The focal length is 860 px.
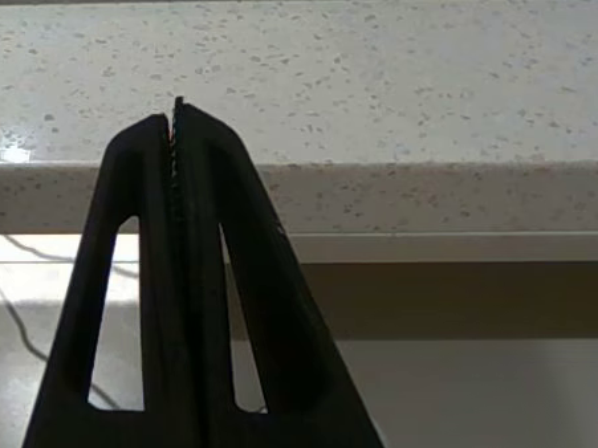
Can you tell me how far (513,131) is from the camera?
323 millimetres

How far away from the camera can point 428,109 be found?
32.6cm

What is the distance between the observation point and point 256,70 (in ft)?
1.078

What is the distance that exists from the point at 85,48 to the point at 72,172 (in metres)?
0.065

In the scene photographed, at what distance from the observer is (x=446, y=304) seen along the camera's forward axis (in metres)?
0.594

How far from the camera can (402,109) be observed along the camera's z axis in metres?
0.324

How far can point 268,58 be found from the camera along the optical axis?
1.095 feet

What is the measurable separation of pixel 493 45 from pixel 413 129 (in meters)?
0.062

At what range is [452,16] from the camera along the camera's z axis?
1.188 ft

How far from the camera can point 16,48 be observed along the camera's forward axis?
0.323m

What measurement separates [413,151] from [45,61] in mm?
141

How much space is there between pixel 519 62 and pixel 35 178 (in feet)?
0.617

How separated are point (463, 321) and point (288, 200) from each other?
306mm

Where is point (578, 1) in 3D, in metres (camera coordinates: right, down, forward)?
(0.110, -0.091, 0.378)

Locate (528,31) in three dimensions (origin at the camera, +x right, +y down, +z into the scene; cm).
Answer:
(8.7, -7.6, 36.1)

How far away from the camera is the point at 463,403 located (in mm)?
559

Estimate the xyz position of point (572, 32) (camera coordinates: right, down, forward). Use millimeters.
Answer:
(104, -76, 364)
